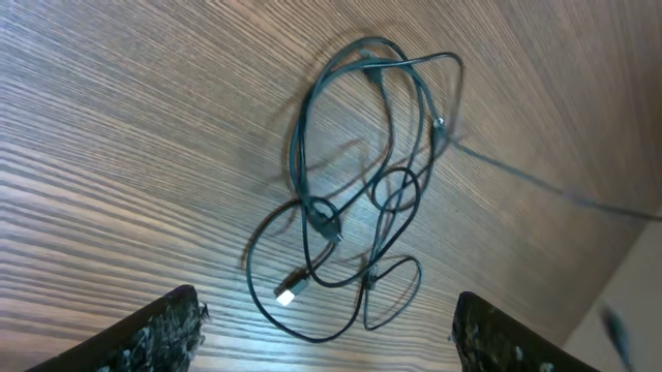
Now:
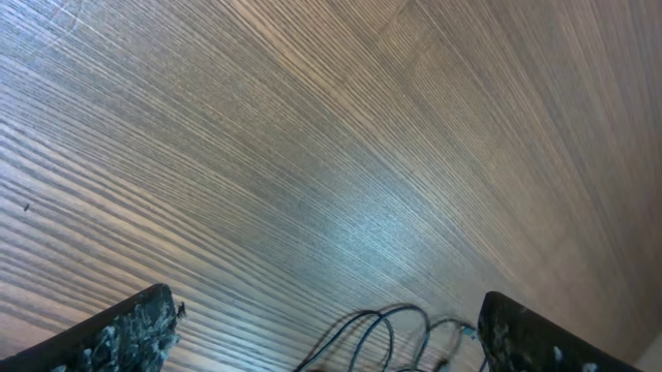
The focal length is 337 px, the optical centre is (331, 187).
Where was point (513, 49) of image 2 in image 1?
out of view
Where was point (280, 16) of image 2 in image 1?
out of view
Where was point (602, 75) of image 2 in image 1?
out of view
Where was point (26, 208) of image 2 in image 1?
out of view
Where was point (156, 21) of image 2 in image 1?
out of view
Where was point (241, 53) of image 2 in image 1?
out of view
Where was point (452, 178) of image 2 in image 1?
[409, 106]
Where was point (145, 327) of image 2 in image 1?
on the gripper
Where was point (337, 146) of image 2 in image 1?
[272, 83]
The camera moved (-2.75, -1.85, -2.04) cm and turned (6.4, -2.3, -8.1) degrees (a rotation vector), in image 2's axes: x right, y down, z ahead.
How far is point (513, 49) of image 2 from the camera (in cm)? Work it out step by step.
Match in image 1: out of view, so can't triangulate
Depth by eye ≈ 29.7 cm
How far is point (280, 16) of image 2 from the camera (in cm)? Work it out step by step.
Match in image 1: out of view, so can't triangulate
Depth by eye ≈ 21.1 cm
